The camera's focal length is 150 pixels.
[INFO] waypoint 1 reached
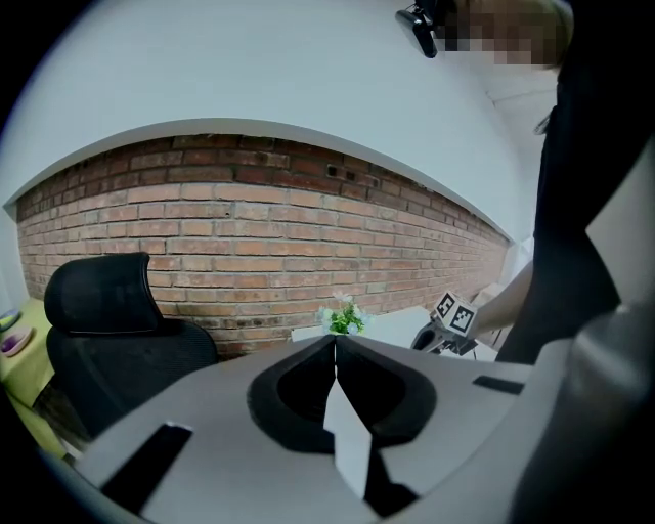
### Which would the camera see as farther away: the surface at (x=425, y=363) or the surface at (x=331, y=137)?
the surface at (x=331, y=137)

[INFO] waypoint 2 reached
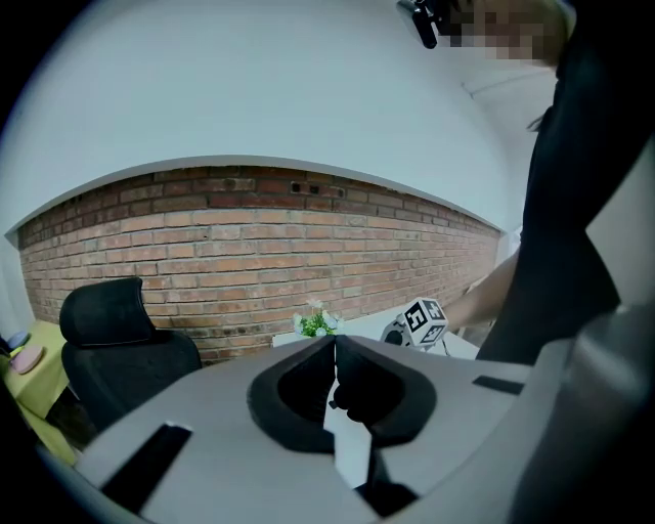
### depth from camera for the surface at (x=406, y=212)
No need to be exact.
32 in

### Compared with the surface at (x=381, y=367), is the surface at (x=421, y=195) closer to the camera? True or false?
false

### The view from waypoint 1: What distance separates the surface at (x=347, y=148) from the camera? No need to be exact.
17 in

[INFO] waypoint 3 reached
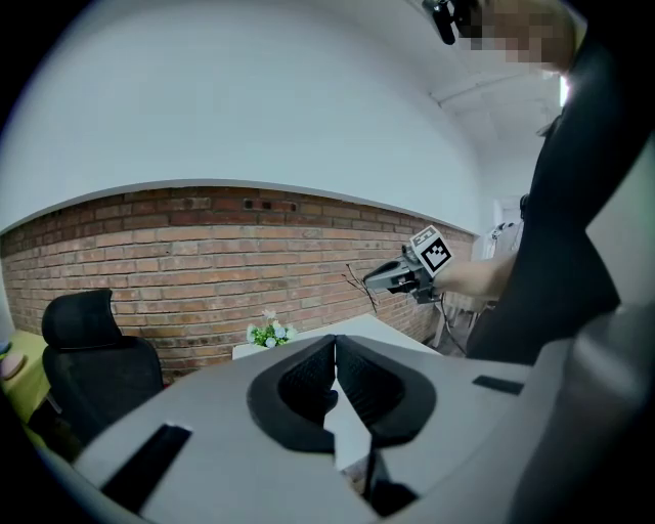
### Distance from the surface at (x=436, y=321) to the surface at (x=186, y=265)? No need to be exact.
95 in

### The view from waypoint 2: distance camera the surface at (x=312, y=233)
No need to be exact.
25 in

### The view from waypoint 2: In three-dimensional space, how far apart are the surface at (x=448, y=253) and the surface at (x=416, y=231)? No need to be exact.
20 in

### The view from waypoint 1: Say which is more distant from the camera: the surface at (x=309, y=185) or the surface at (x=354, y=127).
the surface at (x=309, y=185)

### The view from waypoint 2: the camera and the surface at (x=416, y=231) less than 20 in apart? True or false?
false

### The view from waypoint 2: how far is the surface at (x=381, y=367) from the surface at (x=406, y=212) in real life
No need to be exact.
36 in

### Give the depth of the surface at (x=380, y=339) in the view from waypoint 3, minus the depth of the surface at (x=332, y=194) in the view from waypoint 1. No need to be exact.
8 in

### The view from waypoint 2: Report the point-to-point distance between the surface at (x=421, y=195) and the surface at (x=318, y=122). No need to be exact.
25 in

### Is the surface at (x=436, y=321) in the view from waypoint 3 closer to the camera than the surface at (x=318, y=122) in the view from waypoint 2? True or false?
false

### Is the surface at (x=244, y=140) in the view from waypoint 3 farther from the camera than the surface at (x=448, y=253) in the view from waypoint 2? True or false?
false

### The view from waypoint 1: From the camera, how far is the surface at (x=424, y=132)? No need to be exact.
18 in

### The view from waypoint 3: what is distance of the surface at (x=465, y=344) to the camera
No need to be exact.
61 in

